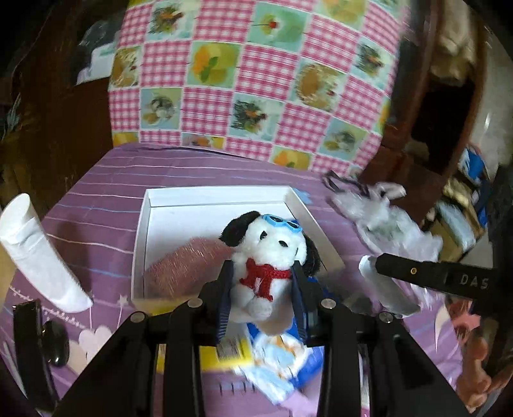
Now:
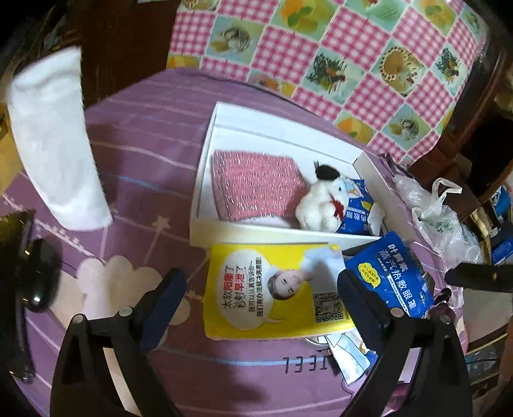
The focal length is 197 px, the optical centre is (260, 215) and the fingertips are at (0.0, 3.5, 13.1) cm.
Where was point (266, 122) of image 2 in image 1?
[192, 193]
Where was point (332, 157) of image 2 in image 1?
[260, 203]
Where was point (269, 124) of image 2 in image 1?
[195, 194]
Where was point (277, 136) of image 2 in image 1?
[205, 202]
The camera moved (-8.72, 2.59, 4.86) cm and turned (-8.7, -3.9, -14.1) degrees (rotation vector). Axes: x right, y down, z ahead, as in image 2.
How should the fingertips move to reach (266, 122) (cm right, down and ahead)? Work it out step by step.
Match in image 1: (192, 193)
Lens distortion: too large to triangulate
Depth: about 26.6 cm
Right of the camera: about 0.8 cm
Down from the camera: about -13.5 cm
From the fingertips = (right, down, depth) - fingertips = (0.8, -13.5, 26.6) - (0.0, 3.5, 13.1) = (0.8, -17.0, 13.5) cm
If I closed now, would that point be between the fingertips? no
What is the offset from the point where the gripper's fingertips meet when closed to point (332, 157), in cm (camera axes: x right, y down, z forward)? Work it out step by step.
Match in image 1: (260, 203)
Lens distortion: too large to triangulate
Depth: about 32.4 cm
Right of the camera: about 12.7 cm
Down from the camera: about -10.3 cm
From the fingertips = (right, down, depth) - fingertips = (12.7, -10.3, 32.4) - (0.0, 3.5, 13.1) = (12.7, -13.8, 19.3) cm
If I closed now, would that point be between the fingertips? no
